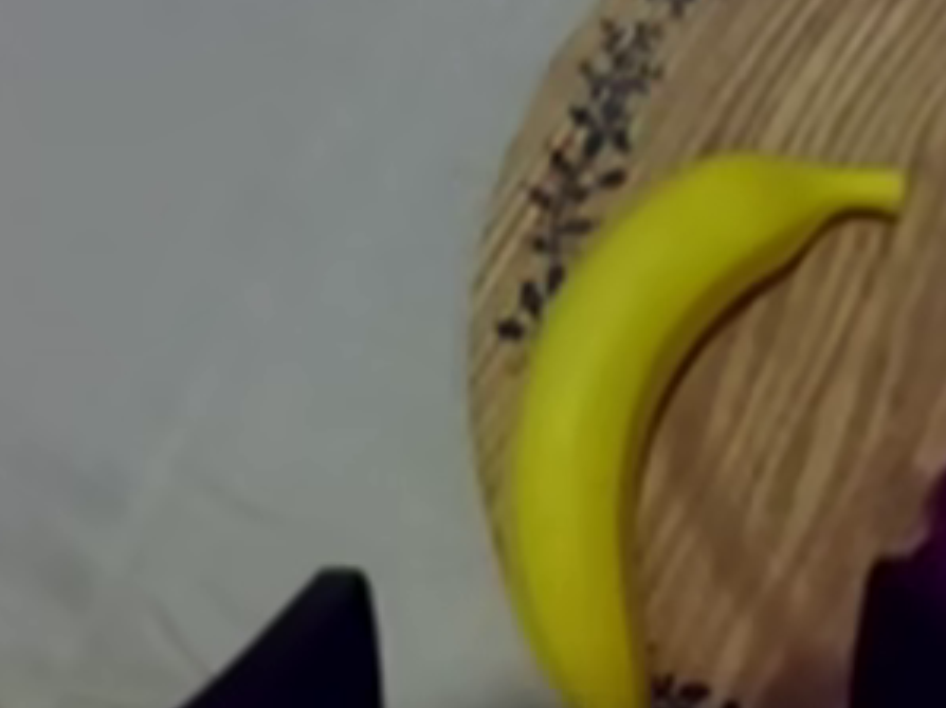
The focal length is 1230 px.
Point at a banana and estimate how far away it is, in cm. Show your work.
Pixel: (630, 395)
Opposite edges: (530, 646), (774, 157)
Size in the image = √((774 - 530)² + (646 - 157)²) = 546 px
Real size ≈ 13.4 cm
Depth = focal length · real size / size in the image = 1230 · 13.4 / 546 = 30.2 cm
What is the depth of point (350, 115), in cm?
37.4
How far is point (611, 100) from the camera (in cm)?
33.7
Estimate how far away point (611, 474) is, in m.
0.290
